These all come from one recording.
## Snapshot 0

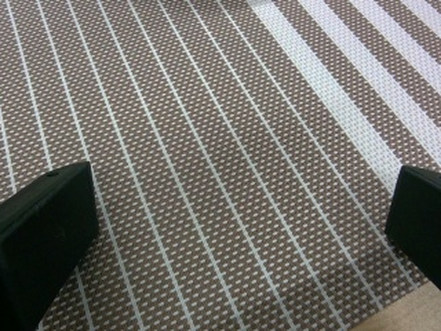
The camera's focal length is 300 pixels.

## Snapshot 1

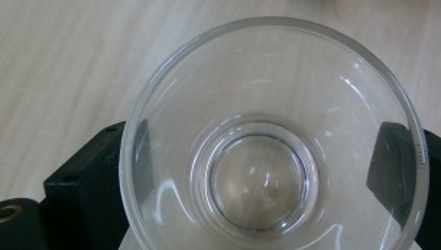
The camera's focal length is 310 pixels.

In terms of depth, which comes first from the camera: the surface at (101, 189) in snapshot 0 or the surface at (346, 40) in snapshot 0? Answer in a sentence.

That would be the surface at (101, 189) in snapshot 0.

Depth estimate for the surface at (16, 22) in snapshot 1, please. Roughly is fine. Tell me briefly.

Around 194 mm.

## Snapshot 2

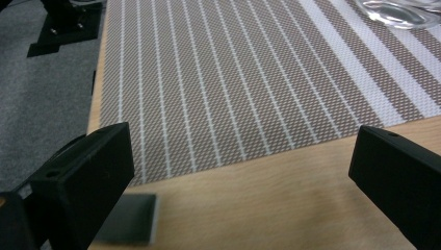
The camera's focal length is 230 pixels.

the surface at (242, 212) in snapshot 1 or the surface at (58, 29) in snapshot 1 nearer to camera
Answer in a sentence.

The surface at (242, 212) in snapshot 1 is closest.

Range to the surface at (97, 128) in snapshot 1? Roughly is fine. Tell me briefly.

174 mm.

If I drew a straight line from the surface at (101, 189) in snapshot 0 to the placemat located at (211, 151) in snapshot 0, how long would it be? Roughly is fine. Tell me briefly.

Looks like 40 mm.

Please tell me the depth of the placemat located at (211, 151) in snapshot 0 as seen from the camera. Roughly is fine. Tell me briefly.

About 107 mm.

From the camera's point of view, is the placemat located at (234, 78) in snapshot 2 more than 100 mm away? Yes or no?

yes

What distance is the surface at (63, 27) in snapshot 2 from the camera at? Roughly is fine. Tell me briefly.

Somewhere near 1155 mm.

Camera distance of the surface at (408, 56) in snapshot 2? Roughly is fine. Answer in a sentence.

The depth is 142 mm.

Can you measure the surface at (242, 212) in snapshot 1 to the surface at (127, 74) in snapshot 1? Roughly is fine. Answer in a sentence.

It comes to 102 mm.

